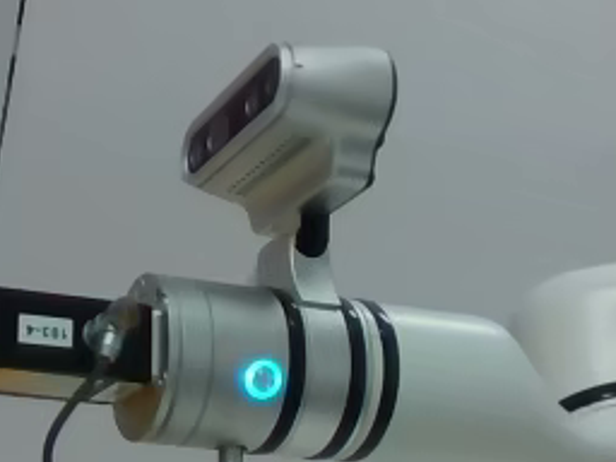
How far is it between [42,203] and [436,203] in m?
0.253

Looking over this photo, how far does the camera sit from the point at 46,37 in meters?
0.961

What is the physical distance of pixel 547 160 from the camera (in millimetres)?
906

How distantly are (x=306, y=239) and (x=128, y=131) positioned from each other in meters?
0.390

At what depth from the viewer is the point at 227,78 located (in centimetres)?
93.9

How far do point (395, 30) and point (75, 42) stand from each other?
0.672 feet

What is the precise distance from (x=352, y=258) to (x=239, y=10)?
0.172 metres

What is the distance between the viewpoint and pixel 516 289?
0.903 m

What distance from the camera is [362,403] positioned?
568 millimetres

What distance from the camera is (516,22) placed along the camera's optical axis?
914 mm

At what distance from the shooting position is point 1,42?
37.33 inches

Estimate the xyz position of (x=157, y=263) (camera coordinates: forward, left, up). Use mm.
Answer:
(937, 95, -20)

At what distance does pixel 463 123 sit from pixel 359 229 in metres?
0.087

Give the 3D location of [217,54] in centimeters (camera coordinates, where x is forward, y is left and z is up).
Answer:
(94.1, 5.7, 11.1)

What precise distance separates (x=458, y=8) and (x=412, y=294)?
0.173 m

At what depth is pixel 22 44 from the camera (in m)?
0.963

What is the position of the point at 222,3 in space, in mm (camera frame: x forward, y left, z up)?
(943, 55, 143)

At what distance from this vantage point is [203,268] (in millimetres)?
933
